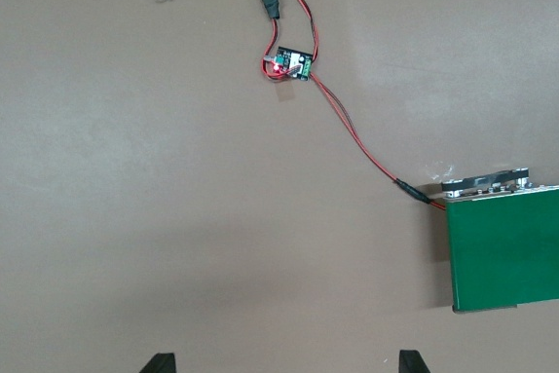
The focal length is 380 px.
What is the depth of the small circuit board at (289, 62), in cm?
51.4
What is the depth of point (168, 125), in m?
0.54
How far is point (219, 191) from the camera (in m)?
0.56
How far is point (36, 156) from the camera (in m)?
0.55
